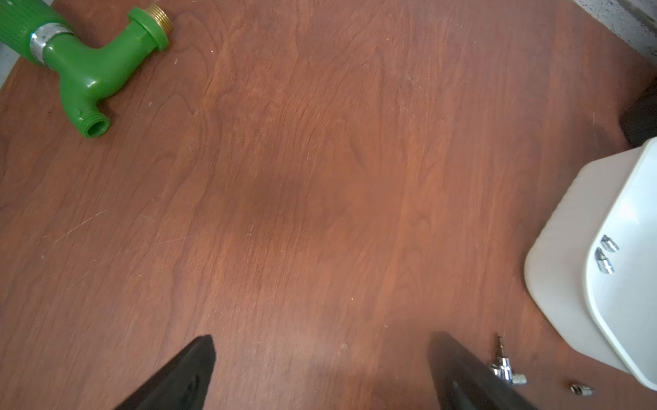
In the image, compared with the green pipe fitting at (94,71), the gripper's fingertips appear lower.
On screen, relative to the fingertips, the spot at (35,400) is lower.
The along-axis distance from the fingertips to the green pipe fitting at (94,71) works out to 12 cm.
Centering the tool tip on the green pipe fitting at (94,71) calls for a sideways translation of 16 cm to the left.
